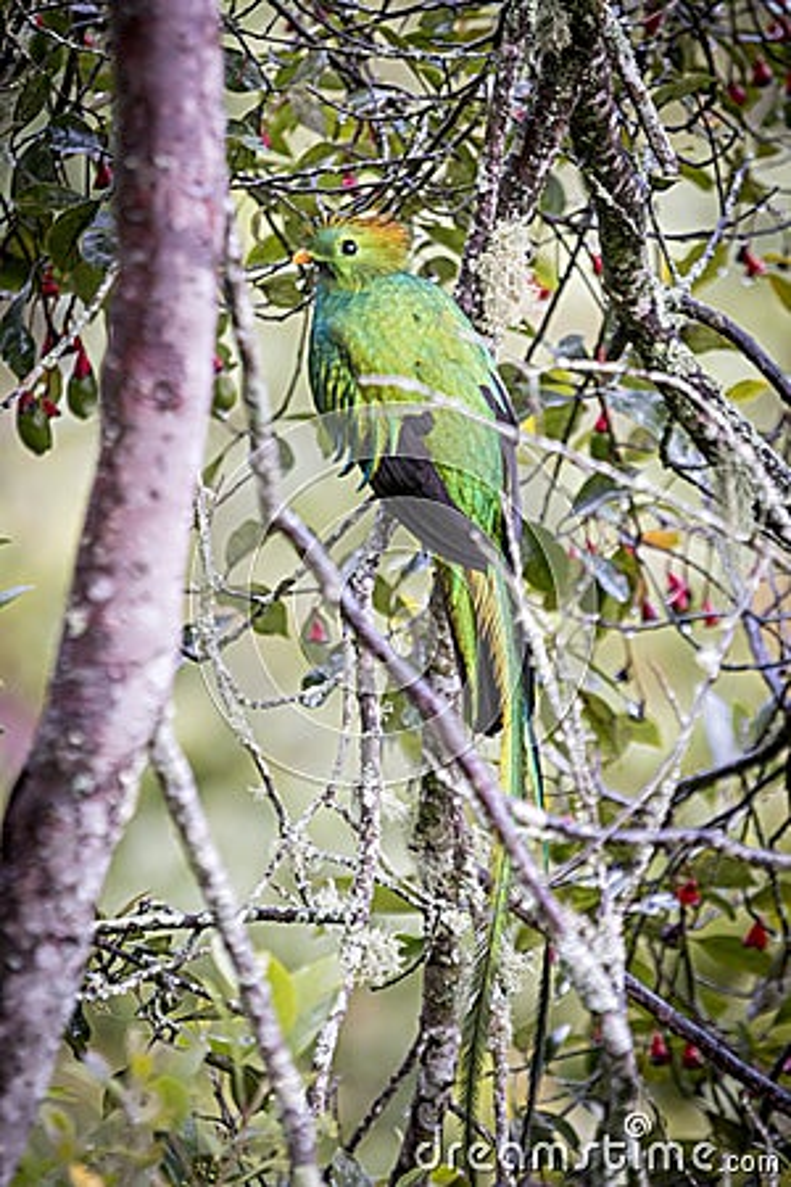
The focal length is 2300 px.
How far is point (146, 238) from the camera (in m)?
1.141
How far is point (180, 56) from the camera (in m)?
1.139
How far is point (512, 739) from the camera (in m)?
1.627
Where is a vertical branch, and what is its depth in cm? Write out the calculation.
Pixel: (365, 829)
Edges: (322, 1109), (380, 513)
Span in the image = √((380 − 322)² + (1109 − 513)²) = 599 px
Physical span ≈ 42.3 cm
Distance from the camera = focal length × physical span ÷ span in the image = 2300 × 42.3 ÷ 599 = 162.4 cm
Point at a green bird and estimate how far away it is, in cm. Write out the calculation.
Pixel: (436, 486)
Edges: (373, 217), (468, 1143)
Span in the image = √((468 − 373)² + (1143 − 217)²) = 931 px
Physical span ≈ 69.3 cm
Distance from the camera = focal length × physical span ÷ span in the image = 2300 × 69.3 ÷ 931 = 171.2 cm
